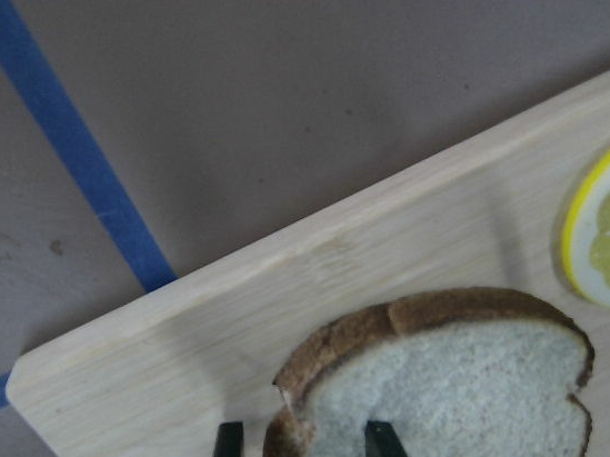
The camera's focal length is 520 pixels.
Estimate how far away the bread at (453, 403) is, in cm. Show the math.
True span ≈ 9.3 cm
Opposite edges: (267, 430), (581, 386)
Apparent span = √((581 - 267)² + (430 - 386)²) = 317 px
Depth = focal length × true span / apparent span = 520 × 9.3 / 317 = 15.3 cm
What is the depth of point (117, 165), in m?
0.13
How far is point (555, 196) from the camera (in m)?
0.14
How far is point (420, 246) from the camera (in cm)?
14.0
